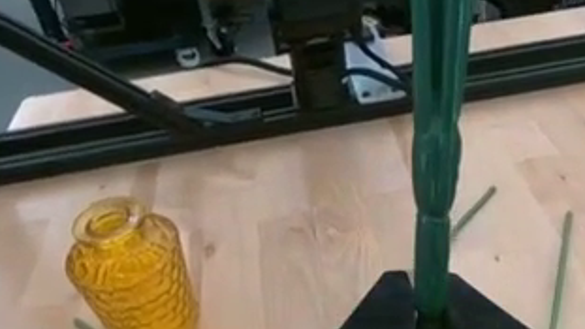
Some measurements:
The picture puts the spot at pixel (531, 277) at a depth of four hundred twenty-four millimetres.
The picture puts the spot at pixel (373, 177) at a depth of five hundred fifty-two millimetres.
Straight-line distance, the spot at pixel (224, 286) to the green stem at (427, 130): four hundred millimetres.
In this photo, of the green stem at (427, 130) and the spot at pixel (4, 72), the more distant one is the spot at pixel (4, 72).
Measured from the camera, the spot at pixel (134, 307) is four hundred three millimetres away.
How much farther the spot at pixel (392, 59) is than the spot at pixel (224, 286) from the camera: two hundred twenty-seven millimetres.
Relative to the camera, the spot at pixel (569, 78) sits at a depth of six hundred twenty-two millimetres.
